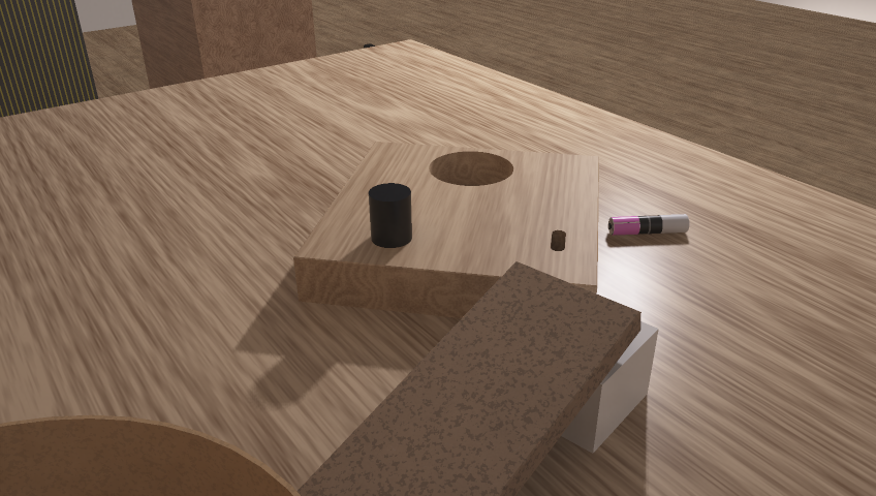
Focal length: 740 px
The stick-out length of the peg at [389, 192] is 2.5 centimeters.
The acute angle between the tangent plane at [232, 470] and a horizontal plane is 89°.
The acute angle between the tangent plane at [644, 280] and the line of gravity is 90°.
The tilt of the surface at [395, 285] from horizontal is 90°.
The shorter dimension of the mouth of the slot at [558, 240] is 0.7 centimeters.
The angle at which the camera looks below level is 30°.
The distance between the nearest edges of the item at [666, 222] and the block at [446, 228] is 0.7 centimeters.
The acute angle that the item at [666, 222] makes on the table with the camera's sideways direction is 4°.
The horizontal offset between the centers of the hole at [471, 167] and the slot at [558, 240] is 9.8 centimeters.
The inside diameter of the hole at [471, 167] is 5.1 centimeters.
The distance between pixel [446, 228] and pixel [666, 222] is 13.1 centimeters.
